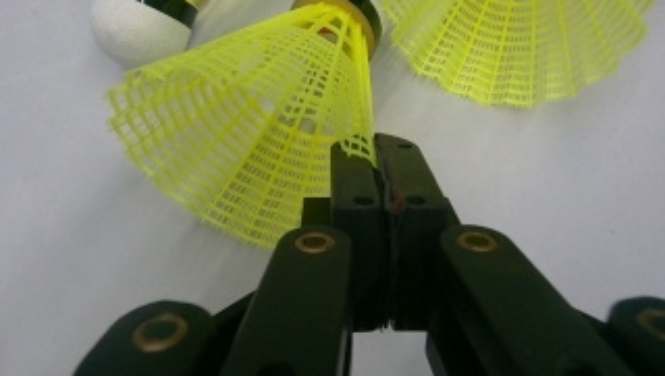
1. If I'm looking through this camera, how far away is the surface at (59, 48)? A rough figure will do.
15 centimetres.
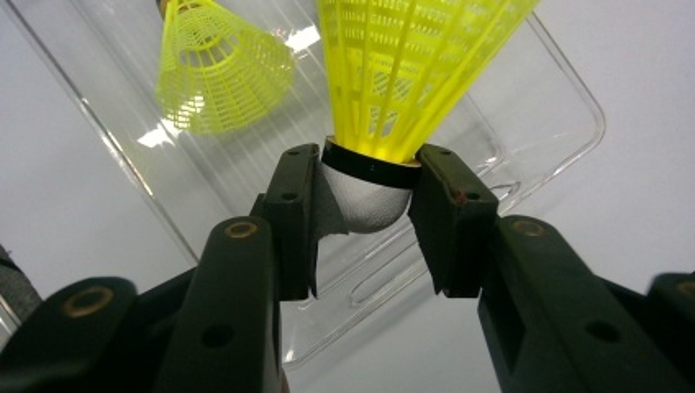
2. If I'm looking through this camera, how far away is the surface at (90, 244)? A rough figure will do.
19 centimetres.
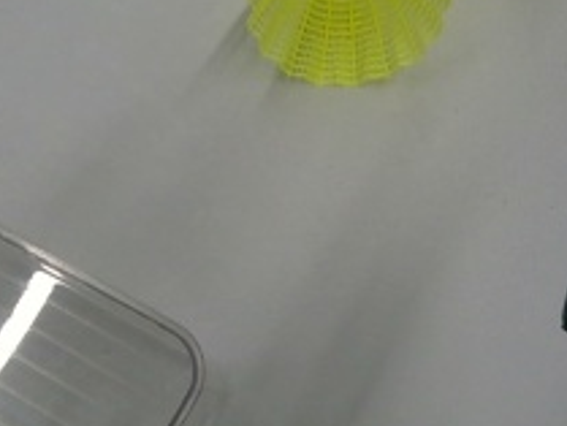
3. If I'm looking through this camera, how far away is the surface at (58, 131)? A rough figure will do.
22 centimetres.
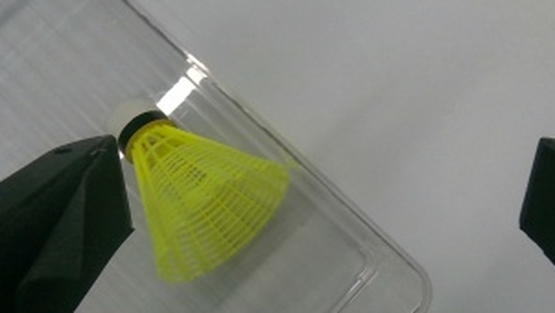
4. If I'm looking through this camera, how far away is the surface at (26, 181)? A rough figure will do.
7 centimetres.
